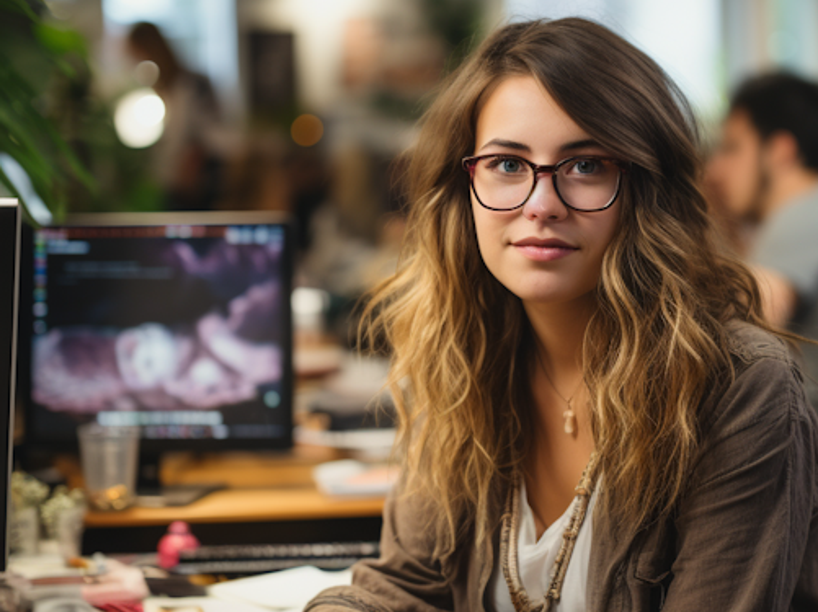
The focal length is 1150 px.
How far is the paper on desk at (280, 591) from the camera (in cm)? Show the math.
Edge pixels: (213, 596), (349, 569)
Physical size ≈ 19.8 cm
Size in pixels = √((349 − 213)² + (596 − 569)²) = 139 px
Distance = focal length × physical size ÷ size in pixels = 1150 × 19.8 ÷ 139 = 163.8 cm
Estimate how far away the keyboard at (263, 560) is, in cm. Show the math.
Edge pixels: (180, 561), (377, 554)
Physical size ≈ 30.9 cm
Size in pixels = √((377 − 180)² + (561 − 554)²) = 197 px
Distance = focal length × physical size ÷ size in pixels = 1150 × 30.9 ÷ 197 = 180.4 cm
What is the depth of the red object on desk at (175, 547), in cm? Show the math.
Edge pixels: (158, 562), (193, 534)
Physical size ≈ 7.2 cm
Size in pixels = √((193 − 158)² + (562 − 534)²) = 45 px
Distance = focal length × physical size ÷ size in pixels = 1150 × 7.2 ÷ 45 = 184.0 cm
